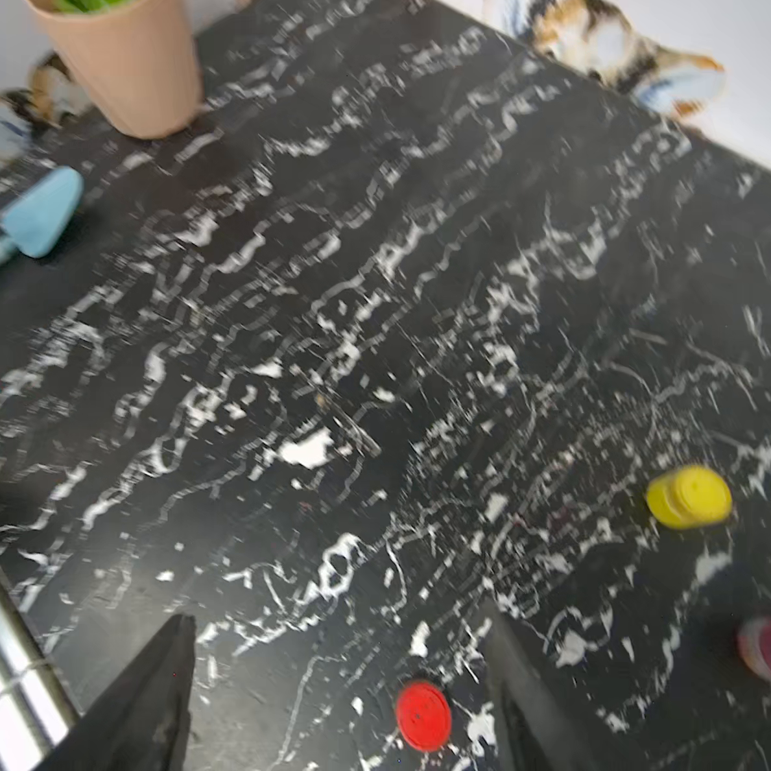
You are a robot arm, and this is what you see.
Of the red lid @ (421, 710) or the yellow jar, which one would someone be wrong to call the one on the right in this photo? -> the red lid
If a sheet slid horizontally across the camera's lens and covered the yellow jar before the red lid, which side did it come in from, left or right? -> right
